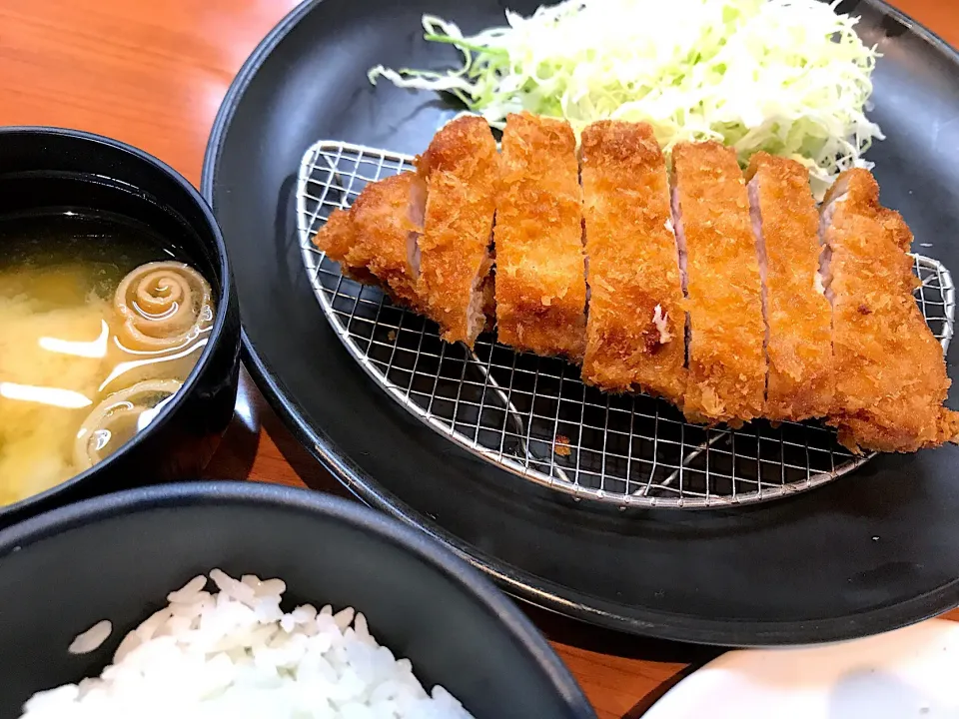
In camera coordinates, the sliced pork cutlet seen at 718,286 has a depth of 27.5cm.
